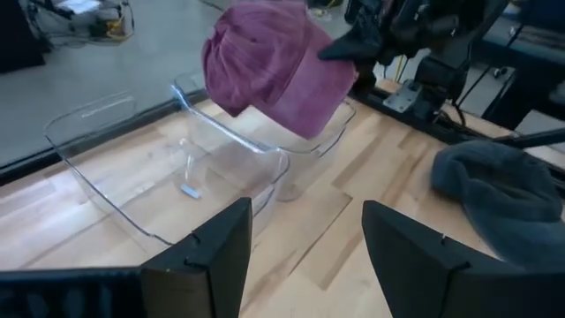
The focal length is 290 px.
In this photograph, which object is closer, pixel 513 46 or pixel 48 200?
pixel 48 200

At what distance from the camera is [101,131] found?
0.441m

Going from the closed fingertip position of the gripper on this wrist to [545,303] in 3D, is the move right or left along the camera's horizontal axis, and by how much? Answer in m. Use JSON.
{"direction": "right", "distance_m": 0.028}

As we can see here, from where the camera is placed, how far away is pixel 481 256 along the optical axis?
6.5cm

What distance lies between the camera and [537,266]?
14.83 inches

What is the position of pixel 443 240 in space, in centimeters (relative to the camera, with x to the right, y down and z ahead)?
(4.1, 2.0, 7.3)

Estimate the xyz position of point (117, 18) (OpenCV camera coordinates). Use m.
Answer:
(-1.637, -1.407, 2.769)

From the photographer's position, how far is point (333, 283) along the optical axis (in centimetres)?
33.8

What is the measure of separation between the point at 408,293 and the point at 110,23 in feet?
11.200

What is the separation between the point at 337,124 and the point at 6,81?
2.481 meters

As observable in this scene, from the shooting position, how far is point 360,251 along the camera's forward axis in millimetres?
376

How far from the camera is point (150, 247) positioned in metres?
0.340

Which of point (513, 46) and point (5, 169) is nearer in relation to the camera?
point (5, 169)

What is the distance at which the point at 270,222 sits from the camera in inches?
15.39

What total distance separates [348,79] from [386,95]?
358mm

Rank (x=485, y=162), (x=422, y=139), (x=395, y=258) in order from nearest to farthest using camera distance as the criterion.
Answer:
(x=395, y=258) → (x=485, y=162) → (x=422, y=139)

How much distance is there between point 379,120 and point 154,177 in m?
0.459

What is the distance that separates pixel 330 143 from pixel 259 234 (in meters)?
0.239

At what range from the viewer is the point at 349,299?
1.072 feet

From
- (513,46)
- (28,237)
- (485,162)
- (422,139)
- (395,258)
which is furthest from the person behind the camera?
(513,46)

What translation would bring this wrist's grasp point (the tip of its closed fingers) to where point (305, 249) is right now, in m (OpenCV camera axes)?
(0.017, 0.094, 0.258)

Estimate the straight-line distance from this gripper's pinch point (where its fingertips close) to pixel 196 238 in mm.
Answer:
50

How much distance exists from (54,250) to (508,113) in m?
1.068

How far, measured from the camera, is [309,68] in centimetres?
34.9

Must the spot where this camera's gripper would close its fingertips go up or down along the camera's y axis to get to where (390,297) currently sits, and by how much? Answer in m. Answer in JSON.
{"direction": "down", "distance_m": 0.022}

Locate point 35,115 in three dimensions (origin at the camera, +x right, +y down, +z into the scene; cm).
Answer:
(-154.8, -28.9, 175.5)
